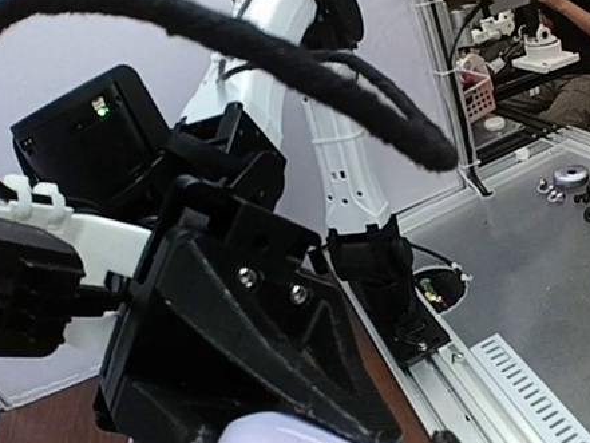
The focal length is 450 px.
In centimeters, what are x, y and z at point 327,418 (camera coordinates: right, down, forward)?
(0.7, 4.4, 9.5)

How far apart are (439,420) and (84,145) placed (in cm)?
41.0

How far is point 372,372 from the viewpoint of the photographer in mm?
503

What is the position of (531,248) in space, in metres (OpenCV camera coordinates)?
(0.328, 0.037, 0.565)

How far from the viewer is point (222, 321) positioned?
0.378 ft

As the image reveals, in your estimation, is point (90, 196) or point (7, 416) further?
point (7, 416)

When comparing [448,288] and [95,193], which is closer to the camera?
[95,193]

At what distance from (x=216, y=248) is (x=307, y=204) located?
59.4 cm

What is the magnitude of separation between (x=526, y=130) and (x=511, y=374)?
62.7 cm

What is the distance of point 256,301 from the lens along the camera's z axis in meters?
0.121

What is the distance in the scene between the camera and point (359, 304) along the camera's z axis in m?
0.606

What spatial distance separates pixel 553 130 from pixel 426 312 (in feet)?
1.848

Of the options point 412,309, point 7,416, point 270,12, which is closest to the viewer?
point 270,12

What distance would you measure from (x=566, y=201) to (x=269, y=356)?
66.7 cm

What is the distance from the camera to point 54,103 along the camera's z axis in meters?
0.175

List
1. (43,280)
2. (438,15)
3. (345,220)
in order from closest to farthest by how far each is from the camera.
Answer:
(43,280)
(345,220)
(438,15)

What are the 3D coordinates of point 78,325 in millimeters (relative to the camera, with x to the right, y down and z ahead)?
(-74, 35, 140)

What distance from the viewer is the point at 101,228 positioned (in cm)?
14.4

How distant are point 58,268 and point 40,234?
0.011 meters

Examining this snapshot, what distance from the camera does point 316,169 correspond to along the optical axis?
705mm

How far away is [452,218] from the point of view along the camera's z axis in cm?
69.9

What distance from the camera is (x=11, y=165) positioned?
1.955 feet

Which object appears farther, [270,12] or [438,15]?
[438,15]
